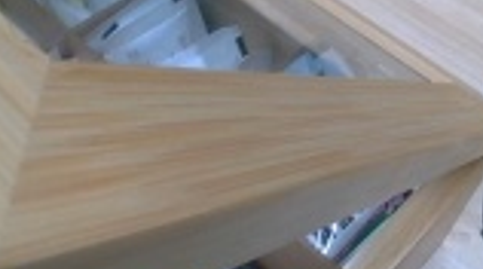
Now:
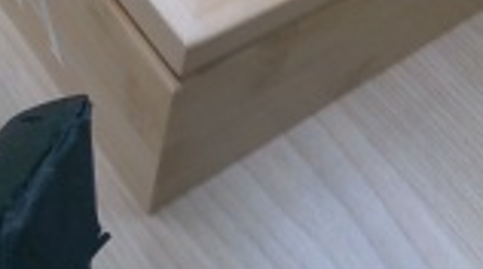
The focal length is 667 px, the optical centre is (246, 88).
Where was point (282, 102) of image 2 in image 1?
out of view
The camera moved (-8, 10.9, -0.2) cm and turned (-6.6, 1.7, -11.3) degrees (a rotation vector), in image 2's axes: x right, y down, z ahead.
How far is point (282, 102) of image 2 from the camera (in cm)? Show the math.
In image 1: out of view, so can't triangulate
Depth ≈ 20.0 cm
